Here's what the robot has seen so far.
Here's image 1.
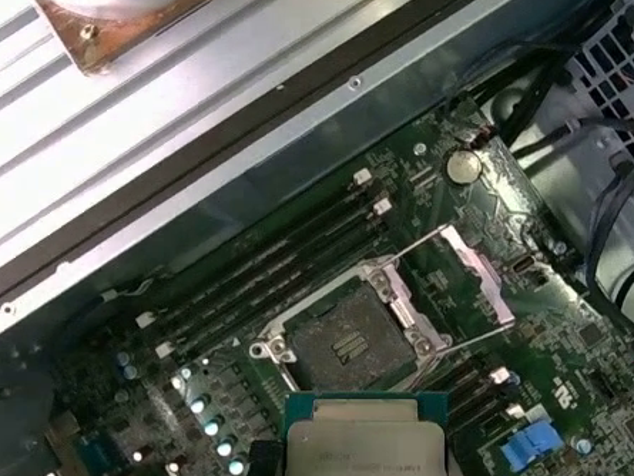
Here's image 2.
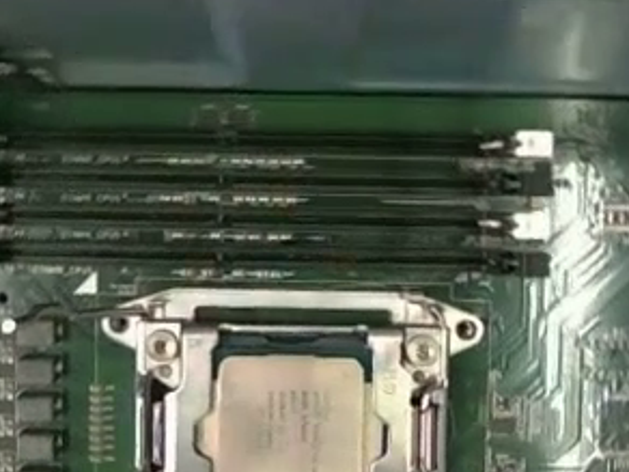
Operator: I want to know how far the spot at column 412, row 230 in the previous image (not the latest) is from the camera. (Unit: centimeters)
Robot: roughly 33.3 cm
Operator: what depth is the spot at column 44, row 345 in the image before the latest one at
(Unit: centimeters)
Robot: roughly 28.8 cm
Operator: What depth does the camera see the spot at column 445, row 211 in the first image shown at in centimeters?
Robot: roughly 33.4 cm
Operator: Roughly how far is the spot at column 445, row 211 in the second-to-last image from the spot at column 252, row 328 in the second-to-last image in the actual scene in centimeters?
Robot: roughly 13.2 cm
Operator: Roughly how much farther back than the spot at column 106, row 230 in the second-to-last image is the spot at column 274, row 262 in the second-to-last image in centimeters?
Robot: roughly 14.5 cm
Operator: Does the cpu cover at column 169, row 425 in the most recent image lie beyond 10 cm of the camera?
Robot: yep
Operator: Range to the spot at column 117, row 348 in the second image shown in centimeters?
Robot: roughly 23.0 cm
